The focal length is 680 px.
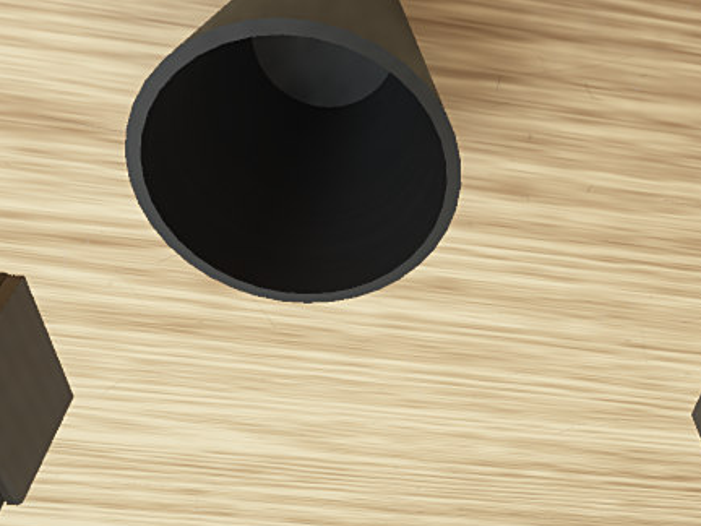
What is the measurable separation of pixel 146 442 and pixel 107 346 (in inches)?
2.66

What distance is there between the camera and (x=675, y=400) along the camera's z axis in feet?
0.991

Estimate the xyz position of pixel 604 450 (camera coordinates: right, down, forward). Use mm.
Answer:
(125, 92, 329)

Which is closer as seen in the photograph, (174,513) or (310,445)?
(310,445)

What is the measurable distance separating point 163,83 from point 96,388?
0.219 metres

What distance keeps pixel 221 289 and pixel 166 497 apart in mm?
158

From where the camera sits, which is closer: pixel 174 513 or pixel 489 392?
pixel 489 392

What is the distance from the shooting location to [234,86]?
0.622ft

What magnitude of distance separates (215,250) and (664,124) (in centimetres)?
14.9

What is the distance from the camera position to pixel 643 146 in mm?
220

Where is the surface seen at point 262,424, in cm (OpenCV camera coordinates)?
(-4.1, 7.6, 32.6)

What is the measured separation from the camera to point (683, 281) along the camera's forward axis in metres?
0.257

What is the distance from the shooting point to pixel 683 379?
0.960 feet

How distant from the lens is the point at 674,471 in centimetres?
33.8

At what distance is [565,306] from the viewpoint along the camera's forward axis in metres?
0.268

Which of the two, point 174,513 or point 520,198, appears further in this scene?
point 174,513

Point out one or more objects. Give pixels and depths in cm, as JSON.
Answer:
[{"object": "cup", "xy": [297, 142], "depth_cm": 20.0}]

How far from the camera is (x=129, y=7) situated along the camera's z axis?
20.2 centimetres
